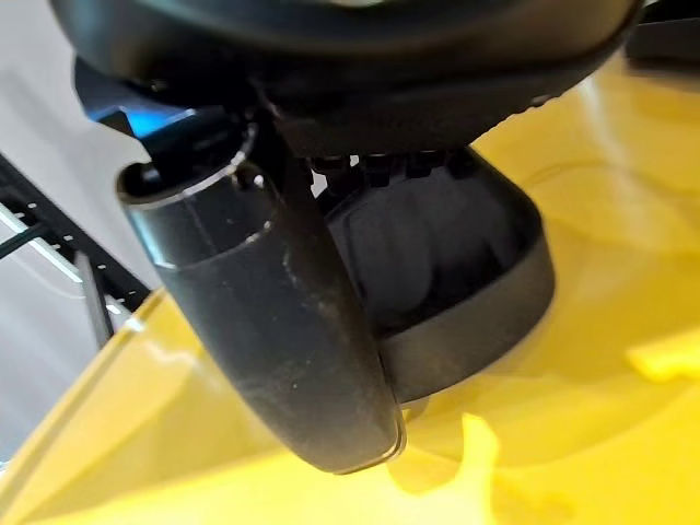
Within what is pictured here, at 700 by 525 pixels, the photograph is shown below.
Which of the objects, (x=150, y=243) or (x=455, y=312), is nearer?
(x=150, y=243)

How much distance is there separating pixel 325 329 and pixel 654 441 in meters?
0.120

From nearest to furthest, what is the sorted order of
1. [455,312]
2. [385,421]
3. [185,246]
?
[185,246], [385,421], [455,312]

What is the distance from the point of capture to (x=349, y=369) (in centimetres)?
7.0

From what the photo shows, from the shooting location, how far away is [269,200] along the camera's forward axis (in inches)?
2.08

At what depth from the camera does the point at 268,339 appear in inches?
2.43

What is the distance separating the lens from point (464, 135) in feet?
0.248

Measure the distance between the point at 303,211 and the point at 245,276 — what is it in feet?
0.051

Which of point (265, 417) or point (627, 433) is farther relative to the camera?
point (627, 433)

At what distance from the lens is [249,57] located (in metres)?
0.049

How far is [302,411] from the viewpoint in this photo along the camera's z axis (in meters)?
0.072

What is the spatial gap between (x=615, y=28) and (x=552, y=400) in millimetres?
123

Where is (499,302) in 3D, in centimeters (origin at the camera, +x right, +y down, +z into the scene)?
(5.3, 1.0, 11.5)

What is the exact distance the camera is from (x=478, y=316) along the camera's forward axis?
0.369 ft

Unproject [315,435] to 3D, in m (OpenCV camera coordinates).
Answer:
(-0.007, 0.038, 0.076)

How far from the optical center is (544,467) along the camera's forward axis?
4.44 inches

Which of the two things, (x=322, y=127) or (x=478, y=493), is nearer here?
(x=322, y=127)

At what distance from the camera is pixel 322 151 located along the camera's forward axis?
7.9cm

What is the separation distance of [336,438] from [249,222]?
54 millimetres

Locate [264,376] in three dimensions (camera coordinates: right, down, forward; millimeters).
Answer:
(-17, 21, 66)

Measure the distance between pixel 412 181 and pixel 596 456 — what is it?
0.116 metres

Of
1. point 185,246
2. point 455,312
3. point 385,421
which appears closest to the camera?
point 185,246

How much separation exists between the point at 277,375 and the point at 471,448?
0.326 feet
